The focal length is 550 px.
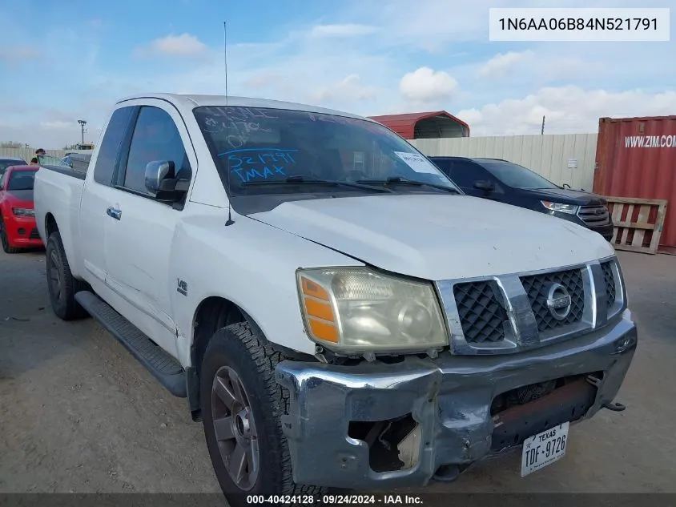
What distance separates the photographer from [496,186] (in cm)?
894

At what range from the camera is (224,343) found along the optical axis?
2.19m

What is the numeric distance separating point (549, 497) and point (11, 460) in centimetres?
267

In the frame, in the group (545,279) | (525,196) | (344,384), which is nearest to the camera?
(344,384)

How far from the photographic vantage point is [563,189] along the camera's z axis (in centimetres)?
962

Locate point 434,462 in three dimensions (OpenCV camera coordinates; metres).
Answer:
(0.32, 0.70, 1.86)

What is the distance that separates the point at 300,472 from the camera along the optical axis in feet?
6.10

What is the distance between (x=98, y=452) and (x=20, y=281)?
4783 millimetres

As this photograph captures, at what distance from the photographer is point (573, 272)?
2.28 metres

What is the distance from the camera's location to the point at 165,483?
8.72 feet

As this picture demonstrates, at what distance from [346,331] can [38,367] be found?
3.15 m

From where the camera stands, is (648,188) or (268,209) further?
(648,188)

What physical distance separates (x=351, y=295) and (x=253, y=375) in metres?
0.48

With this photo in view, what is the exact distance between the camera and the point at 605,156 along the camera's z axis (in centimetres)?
1097

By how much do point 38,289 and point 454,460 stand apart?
596 centimetres

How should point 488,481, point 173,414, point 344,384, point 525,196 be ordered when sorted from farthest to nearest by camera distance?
point 525,196
point 173,414
point 488,481
point 344,384

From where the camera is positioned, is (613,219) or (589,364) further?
(613,219)

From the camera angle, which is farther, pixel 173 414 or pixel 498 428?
pixel 173 414

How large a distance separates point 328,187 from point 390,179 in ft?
1.60

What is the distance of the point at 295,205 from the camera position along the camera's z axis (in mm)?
2457

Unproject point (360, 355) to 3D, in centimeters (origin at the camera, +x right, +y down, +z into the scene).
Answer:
(7, 34, 186)

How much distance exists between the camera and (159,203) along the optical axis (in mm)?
2952

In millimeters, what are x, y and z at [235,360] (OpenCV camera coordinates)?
(-390, 406, 2114)
